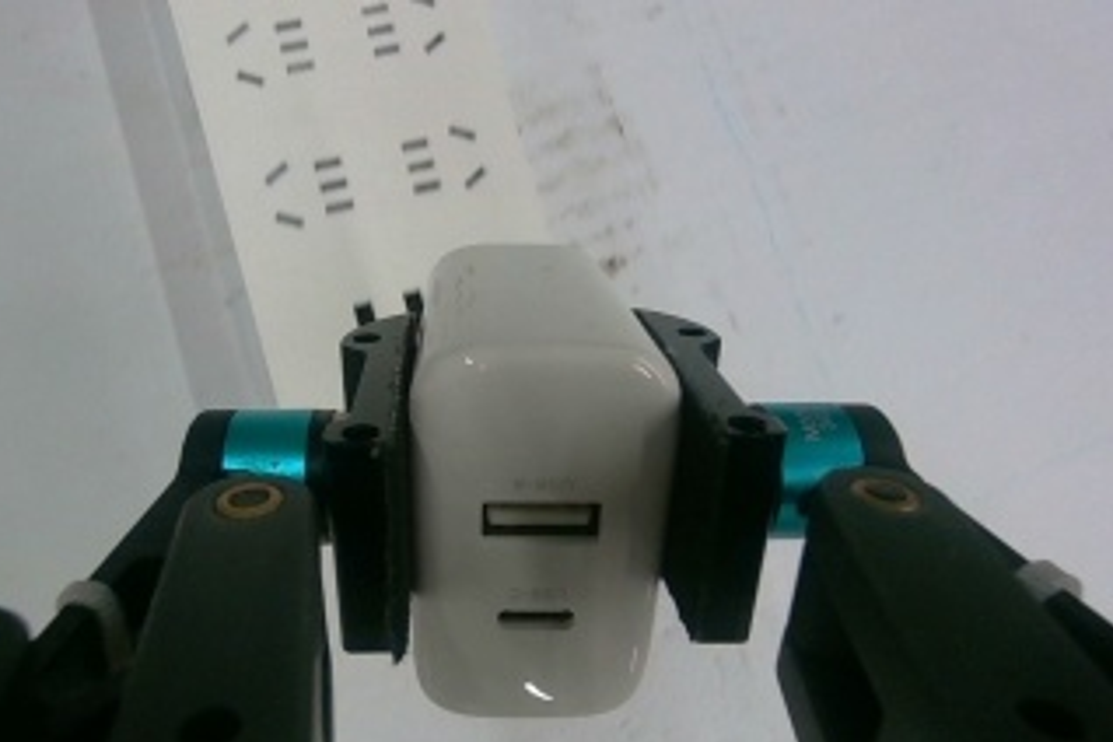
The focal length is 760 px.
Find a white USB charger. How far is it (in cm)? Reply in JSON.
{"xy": [533, 474], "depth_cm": 9.0}
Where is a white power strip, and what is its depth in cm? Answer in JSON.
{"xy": [316, 120], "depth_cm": 21.0}
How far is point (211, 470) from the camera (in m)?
0.09
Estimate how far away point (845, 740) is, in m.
0.07
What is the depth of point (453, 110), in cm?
21.6
